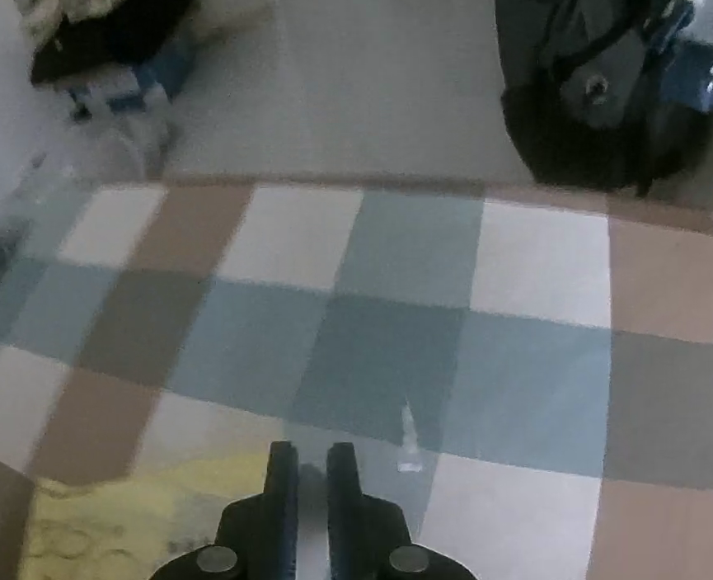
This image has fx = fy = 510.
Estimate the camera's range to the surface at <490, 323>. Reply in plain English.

I'd say 0.207 meters.

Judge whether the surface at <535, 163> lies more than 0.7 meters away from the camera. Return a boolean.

false

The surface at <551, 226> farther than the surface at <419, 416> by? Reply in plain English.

Just about 0.040 meters.

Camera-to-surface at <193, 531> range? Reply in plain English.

Approximately 0.151 meters.

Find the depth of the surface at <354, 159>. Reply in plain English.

Its depth is about 0.953 meters.

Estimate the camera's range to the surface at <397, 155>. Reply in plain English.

Its depth is about 0.944 meters.

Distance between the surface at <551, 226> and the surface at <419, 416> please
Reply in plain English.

0.112 meters

